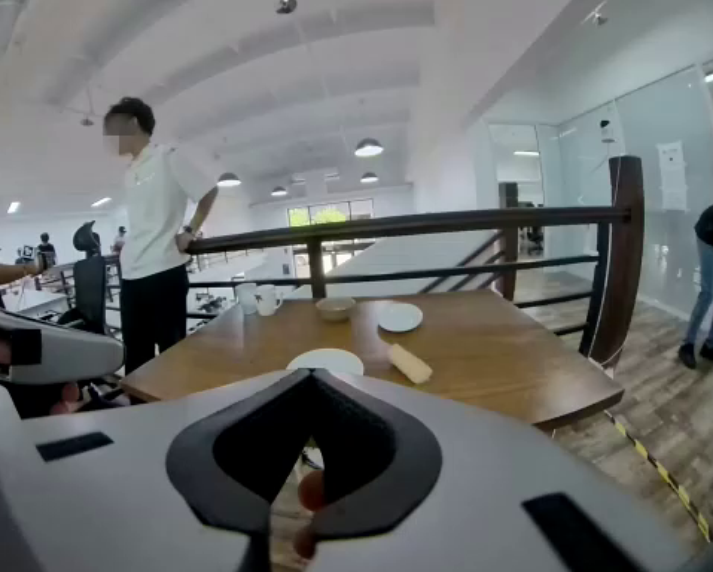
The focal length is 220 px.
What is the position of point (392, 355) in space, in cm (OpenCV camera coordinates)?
(7.2, 13.7, 44.7)

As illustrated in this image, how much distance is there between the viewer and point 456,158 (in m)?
3.084

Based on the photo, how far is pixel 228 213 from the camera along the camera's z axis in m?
4.357

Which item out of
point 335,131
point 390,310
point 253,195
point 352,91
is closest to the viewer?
point 390,310

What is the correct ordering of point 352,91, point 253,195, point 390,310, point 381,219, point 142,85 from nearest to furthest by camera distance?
point 390,310 < point 381,219 < point 142,85 < point 352,91 < point 253,195

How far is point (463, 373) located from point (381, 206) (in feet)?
16.515

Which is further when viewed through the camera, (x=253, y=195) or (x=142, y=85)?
(x=253, y=195)

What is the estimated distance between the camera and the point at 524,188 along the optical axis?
316.0 centimetres

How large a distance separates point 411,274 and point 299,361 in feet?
1.942

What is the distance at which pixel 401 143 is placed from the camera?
4.007 m

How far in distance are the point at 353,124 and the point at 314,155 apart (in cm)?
107.8

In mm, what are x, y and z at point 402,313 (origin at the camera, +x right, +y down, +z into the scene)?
(134, 80, 660)

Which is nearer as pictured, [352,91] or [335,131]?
[352,91]

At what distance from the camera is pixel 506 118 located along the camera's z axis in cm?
263.9

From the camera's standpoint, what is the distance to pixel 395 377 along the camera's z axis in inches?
16.35

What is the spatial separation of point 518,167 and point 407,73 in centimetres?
225.7

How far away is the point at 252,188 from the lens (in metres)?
4.603

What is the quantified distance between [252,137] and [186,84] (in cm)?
161.7

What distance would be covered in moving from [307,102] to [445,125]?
2.215 meters

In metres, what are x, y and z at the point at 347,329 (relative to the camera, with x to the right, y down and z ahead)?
(-0.023, 0.118, 0.603)

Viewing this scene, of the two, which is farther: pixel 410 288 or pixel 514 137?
pixel 514 137

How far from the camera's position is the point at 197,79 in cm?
179.5

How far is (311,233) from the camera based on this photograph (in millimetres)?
835
